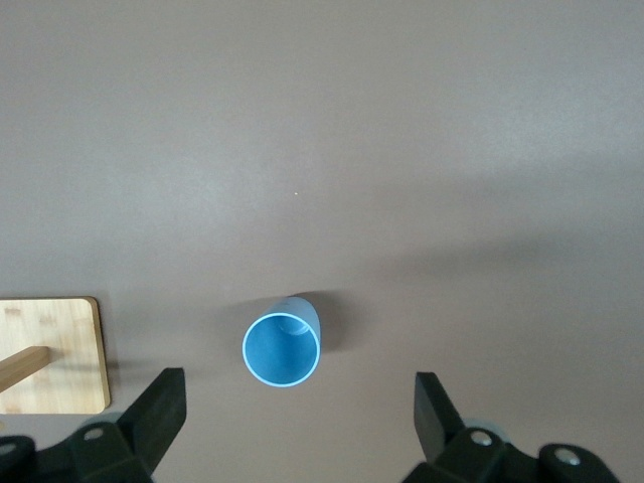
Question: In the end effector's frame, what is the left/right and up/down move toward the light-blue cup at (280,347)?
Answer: In the gripper's frame, pointing the fingers straight at the light-blue cup at (280,347) calls for a shift of 4.4 centimeters left and 8.5 centimeters down.

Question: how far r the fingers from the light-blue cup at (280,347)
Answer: The distance from the fingertips to the light-blue cup at (280,347) is 31.0 centimeters.

